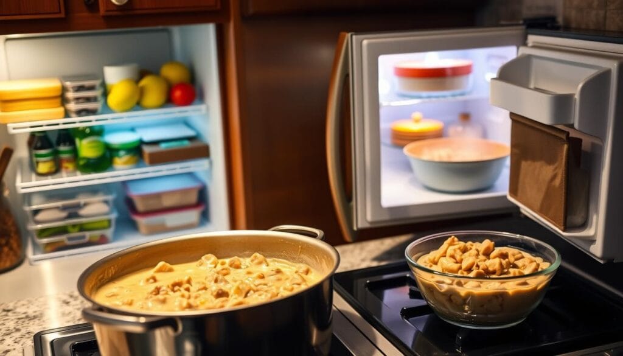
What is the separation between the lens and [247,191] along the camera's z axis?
5.51 feet

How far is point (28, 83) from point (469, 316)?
1.19m

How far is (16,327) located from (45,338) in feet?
0.61

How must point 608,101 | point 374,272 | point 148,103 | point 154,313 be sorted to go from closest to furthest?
point 154,313
point 608,101
point 374,272
point 148,103

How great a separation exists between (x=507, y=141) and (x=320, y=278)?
0.78 meters

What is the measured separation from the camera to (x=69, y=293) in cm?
156

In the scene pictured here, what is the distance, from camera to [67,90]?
1746mm

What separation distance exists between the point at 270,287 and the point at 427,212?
0.59 m

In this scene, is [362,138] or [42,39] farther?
[42,39]

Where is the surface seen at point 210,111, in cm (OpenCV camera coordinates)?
(-26, -17, 181)

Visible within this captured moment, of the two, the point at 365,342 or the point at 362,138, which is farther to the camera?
the point at 362,138

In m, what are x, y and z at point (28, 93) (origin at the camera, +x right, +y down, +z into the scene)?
(-0.66, -0.20, 1.67)

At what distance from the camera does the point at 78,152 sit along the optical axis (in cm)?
186

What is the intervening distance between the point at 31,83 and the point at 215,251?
789 millimetres

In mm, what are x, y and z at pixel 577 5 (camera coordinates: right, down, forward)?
(581, -378, 1562)

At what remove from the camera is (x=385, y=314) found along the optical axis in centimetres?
128

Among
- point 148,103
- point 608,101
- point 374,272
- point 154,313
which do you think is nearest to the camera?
point 154,313

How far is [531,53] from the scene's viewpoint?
1.39 metres

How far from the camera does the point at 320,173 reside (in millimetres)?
1750

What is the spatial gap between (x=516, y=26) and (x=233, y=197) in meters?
0.77

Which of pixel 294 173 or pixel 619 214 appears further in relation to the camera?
pixel 294 173

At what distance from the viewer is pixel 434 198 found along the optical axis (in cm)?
163

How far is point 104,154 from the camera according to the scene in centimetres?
187
